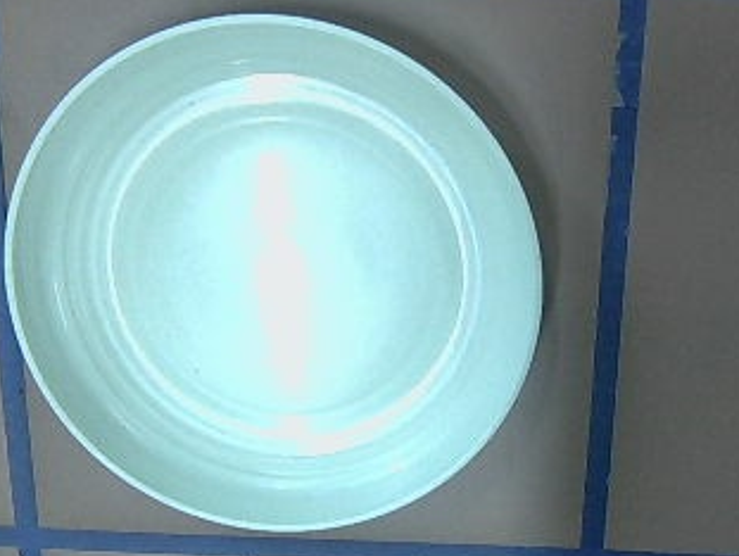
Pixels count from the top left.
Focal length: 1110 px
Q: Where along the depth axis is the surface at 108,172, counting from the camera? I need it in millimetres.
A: 424 mm
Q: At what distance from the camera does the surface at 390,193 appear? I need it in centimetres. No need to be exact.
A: 42 cm
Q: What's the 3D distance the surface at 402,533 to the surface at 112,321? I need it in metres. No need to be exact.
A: 0.15 m
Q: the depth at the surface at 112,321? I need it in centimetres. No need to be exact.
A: 44 cm
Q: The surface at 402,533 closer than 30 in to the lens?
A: yes
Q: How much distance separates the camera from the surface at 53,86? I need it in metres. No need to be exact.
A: 0.43 m
